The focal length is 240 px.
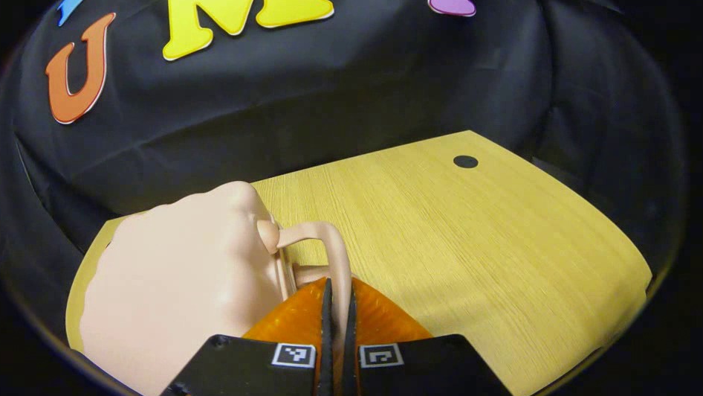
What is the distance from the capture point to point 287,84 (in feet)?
1.215

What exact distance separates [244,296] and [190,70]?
0.438 metres

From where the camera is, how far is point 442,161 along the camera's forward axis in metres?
0.455

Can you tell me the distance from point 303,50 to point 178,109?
271mm

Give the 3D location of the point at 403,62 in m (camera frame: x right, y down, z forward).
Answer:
(0.108, -0.308, 0.398)

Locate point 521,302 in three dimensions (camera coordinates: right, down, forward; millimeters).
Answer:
(197, 143, 195)

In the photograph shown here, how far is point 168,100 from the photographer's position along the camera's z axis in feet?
1.023

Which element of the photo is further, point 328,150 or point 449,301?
point 328,150

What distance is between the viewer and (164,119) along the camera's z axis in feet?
1.083

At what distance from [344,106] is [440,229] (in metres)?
0.312

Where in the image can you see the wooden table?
(501, 246)

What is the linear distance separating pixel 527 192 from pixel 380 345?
1.347 ft

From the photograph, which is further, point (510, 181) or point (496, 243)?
point (510, 181)

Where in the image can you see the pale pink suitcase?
(183, 276)

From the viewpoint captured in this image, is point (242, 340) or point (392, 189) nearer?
point (242, 340)

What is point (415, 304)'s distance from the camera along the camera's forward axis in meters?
0.226

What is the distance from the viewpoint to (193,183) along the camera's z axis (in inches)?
17.10

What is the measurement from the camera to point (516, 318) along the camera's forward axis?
182 mm

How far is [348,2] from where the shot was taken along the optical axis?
29.3cm
